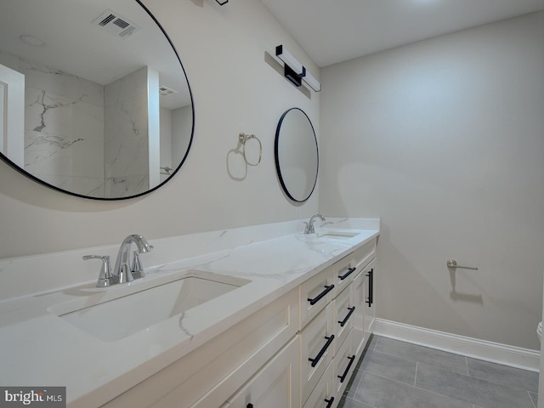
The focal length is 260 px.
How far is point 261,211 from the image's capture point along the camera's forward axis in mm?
1723

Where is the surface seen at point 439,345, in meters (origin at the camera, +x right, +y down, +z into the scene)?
(1.34, 1.13, 2.05)

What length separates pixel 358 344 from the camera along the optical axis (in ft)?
5.60

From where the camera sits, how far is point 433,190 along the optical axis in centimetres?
211

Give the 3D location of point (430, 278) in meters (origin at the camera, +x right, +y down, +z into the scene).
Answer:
(1.31, 0.61, 2.12)

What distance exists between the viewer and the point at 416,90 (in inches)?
86.0

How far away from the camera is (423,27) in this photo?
2.00m

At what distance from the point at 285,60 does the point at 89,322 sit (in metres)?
1.89

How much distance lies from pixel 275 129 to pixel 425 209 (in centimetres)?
140

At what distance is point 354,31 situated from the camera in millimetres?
2041

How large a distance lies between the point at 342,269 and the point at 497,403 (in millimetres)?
1226

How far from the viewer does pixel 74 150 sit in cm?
83

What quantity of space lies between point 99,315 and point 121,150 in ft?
1.85

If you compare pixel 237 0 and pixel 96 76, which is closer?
pixel 96 76

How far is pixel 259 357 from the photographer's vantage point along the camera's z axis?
711mm

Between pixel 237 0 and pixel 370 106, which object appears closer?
pixel 237 0

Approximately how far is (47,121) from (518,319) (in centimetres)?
288

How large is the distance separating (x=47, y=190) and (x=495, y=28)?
2.91 meters

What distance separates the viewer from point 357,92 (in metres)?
2.44

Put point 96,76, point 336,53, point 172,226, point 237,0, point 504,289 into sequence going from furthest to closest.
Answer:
point 336,53 → point 504,289 → point 237,0 → point 172,226 → point 96,76

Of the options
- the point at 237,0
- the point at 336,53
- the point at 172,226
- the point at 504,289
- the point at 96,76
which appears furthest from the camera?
the point at 336,53

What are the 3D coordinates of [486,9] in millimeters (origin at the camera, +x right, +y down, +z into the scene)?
(1509, -1366, 1807)

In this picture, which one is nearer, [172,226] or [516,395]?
[172,226]
